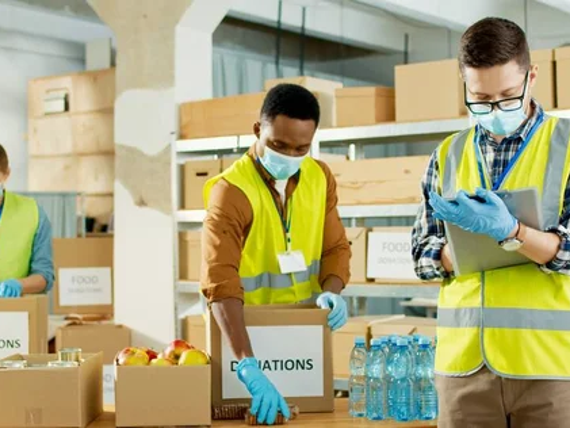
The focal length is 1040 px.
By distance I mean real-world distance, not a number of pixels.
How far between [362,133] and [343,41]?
17.2 feet

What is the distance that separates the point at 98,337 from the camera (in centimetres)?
583

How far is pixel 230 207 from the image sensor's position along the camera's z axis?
284 cm

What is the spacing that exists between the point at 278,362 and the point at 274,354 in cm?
3

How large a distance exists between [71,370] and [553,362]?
1206 mm

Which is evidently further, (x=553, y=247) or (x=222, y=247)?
(x=222, y=247)

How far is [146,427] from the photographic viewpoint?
2.63m

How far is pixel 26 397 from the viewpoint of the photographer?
2633 millimetres

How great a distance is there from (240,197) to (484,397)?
0.98 meters

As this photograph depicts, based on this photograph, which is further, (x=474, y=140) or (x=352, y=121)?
(x=352, y=121)

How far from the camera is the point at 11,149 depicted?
10334 mm

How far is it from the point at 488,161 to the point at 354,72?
10.1 m

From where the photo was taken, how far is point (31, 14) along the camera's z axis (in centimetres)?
967

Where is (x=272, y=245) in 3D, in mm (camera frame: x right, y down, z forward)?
(-35, 91, 2957)

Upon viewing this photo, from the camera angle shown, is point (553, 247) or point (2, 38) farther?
point (2, 38)

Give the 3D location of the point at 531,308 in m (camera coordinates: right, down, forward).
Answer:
(0.51, 0.19, 2.15)

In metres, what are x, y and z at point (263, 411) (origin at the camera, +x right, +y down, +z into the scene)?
(-0.05, 0.50, 2.62)

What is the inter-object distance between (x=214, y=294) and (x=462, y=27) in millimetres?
7286

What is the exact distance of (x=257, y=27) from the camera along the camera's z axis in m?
10.1

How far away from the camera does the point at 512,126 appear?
7.16ft

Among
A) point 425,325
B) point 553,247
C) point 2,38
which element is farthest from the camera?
point 2,38

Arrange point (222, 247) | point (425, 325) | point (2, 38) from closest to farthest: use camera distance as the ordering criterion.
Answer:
1. point (222, 247)
2. point (425, 325)
3. point (2, 38)

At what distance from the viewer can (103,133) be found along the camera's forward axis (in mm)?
8506
